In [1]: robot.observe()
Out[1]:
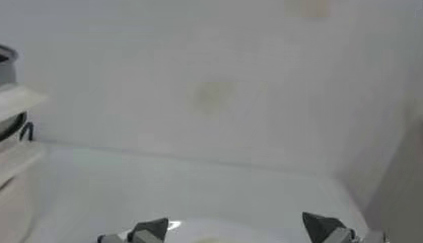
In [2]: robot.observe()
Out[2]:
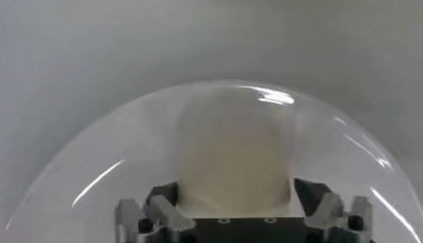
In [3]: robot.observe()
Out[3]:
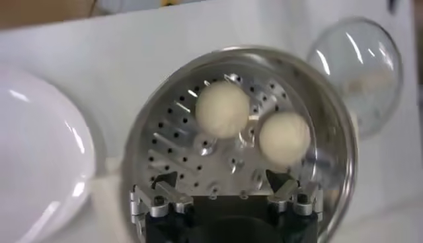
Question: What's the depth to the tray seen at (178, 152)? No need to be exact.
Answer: I'd estimate 31 cm.

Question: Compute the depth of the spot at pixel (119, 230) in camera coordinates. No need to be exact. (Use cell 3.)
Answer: Its depth is about 25 cm.

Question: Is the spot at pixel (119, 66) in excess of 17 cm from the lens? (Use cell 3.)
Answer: yes

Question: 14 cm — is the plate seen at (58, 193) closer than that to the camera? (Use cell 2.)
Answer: no

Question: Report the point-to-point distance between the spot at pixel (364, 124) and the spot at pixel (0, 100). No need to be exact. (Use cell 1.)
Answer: Straight line: 57 cm.

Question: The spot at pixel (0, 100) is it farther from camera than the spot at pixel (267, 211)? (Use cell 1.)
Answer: no

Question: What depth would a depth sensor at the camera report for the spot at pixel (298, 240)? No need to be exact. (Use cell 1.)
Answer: 51 cm, roughly.

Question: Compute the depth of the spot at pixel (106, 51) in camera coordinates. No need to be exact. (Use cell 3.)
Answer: It's 40 cm away.

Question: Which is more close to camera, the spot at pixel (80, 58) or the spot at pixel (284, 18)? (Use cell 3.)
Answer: The spot at pixel (80, 58) is closest.

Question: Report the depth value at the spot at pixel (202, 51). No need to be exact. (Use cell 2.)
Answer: The spot at pixel (202, 51) sits about 24 cm away.

